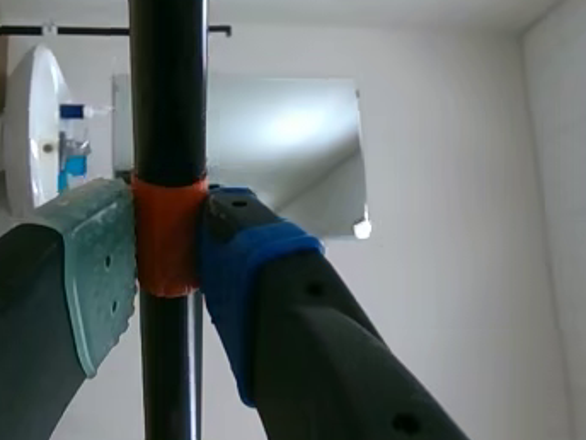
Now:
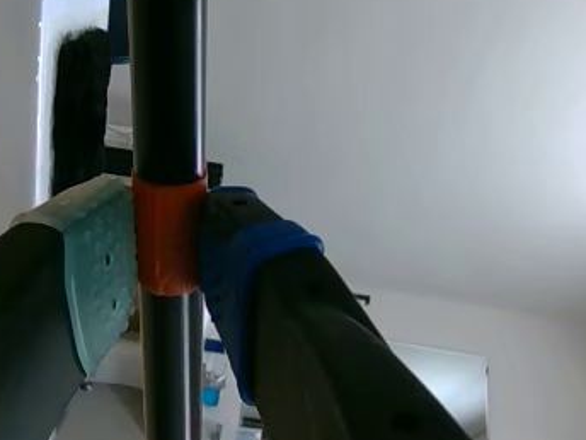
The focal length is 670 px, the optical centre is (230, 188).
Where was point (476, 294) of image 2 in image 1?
[341, 14]
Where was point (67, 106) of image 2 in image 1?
out of view
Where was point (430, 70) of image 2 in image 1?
out of view
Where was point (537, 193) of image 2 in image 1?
out of view
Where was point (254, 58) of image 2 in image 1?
out of view
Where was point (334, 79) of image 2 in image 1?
out of view
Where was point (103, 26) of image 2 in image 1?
out of view
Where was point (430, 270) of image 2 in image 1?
out of view
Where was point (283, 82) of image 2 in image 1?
out of view
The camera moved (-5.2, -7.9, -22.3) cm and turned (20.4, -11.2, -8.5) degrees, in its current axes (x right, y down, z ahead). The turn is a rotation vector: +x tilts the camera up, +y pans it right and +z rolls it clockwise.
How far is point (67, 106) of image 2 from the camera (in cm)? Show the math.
Same point in image 1: out of view, so can't triangulate
Depth ≈ 35.6 cm
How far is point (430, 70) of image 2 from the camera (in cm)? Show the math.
Same point in image 1: out of view, so can't triangulate
Depth ≈ 166.0 cm
